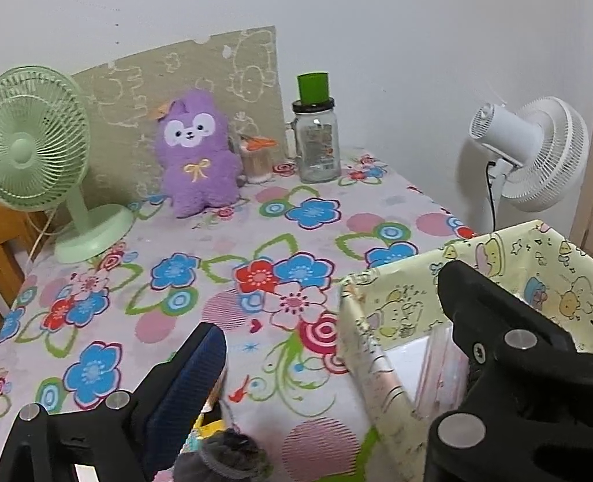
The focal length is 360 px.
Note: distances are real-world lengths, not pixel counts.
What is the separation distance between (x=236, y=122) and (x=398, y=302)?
534mm

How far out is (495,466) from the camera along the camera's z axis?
41 millimetres

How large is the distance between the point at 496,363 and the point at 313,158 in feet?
1.822

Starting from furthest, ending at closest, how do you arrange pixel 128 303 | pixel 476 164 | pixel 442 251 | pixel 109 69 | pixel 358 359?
pixel 476 164, pixel 109 69, pixel 128 303, pixel 442 251, pixel 358 359

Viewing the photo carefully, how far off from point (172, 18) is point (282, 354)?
1.951 ft

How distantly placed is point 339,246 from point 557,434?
0.410m

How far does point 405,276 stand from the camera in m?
0.251

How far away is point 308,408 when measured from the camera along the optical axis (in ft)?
0.879

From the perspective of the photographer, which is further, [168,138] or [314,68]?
[314,68]

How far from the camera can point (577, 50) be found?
2.390 ft

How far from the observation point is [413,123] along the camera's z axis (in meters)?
0.760

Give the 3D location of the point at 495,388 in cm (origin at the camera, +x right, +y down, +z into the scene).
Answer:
(3.7, 2.9, 5.6)

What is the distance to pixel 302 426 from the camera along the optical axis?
255 millimetres

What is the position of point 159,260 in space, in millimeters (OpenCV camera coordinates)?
(-198, 29, 486)

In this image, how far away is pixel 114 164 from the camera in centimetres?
64.2

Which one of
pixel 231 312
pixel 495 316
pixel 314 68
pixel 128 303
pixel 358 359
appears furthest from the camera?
pixel 314 68

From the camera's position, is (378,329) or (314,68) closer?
(378,329)

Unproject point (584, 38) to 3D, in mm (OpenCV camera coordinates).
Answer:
(881, -651, 708)

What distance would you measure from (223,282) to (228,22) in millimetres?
476

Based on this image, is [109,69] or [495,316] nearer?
[495,316]

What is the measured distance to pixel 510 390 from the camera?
0.055 m

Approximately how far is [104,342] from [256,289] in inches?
7.74

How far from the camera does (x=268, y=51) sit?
614 millimetres
